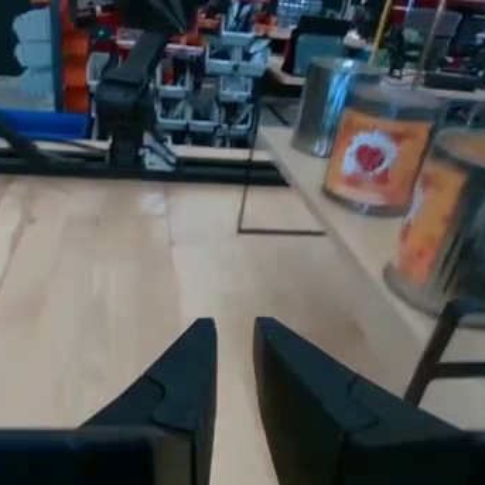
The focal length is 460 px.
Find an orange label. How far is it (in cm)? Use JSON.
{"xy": [379, 143], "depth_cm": 34.1}
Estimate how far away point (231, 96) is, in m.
2.417
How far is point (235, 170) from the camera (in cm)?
80.5
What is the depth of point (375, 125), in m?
0.337
